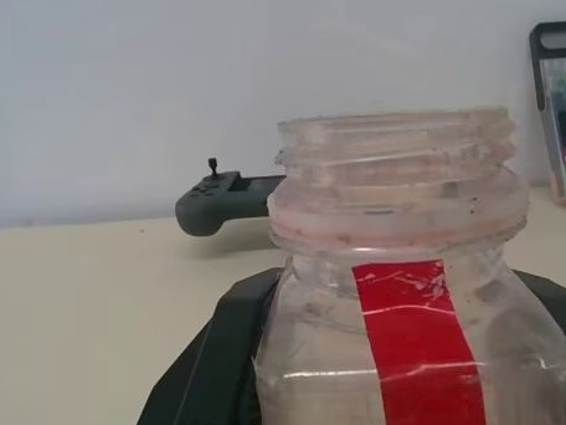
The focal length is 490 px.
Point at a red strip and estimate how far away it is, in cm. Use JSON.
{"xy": [430, 384], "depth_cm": 6.1}
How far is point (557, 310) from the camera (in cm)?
7.4
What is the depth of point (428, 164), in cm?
6.8
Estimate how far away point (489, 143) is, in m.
0.070
